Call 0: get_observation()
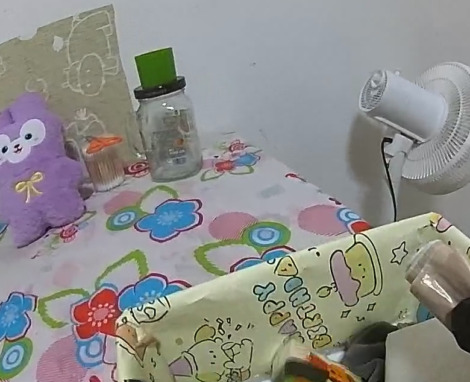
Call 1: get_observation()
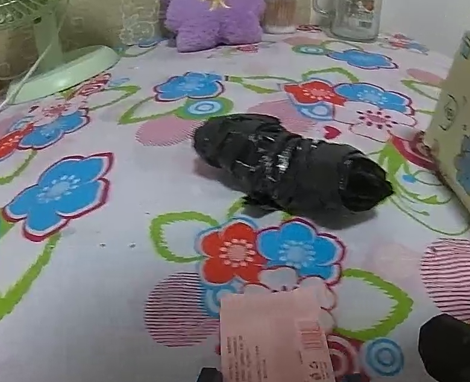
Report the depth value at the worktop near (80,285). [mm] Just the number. 164
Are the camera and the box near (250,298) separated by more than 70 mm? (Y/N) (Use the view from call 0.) Y
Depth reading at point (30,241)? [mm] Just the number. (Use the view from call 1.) 197
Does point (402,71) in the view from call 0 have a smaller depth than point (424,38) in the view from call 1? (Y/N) N
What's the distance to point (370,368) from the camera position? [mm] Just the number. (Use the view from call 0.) 180
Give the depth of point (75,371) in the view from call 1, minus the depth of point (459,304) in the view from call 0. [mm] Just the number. 23
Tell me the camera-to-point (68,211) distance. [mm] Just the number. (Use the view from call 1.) 213
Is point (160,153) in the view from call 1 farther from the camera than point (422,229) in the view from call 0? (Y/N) Y
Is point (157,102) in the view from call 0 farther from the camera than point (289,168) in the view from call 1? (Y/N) Y
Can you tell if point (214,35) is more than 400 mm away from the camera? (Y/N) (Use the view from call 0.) Y
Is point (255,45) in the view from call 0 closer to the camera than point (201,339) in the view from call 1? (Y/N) N
